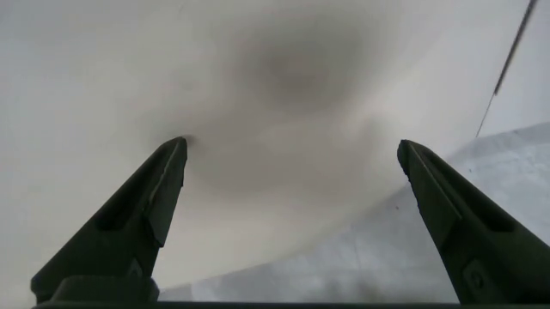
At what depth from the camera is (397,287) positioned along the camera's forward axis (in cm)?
61.8

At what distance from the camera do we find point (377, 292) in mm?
640

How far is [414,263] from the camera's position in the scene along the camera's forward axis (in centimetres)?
60.9

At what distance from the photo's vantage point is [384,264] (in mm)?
641

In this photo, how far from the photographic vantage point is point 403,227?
636 millimetres

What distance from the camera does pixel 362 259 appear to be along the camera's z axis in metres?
0.664
